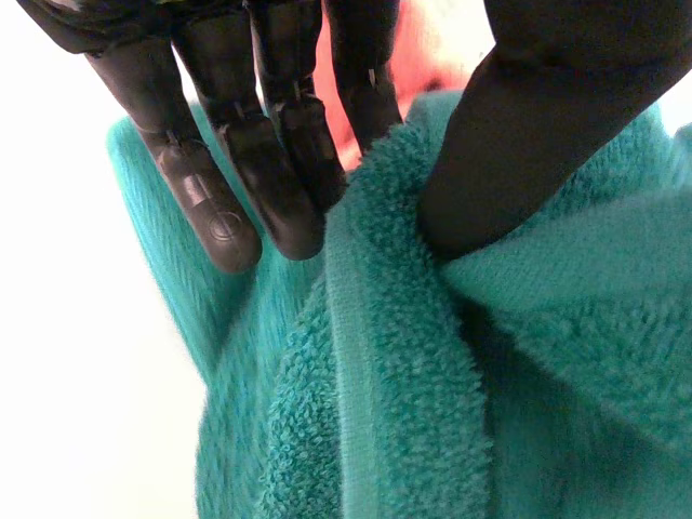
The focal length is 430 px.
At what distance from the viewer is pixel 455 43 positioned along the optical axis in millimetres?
284

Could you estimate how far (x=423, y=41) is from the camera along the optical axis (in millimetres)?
285
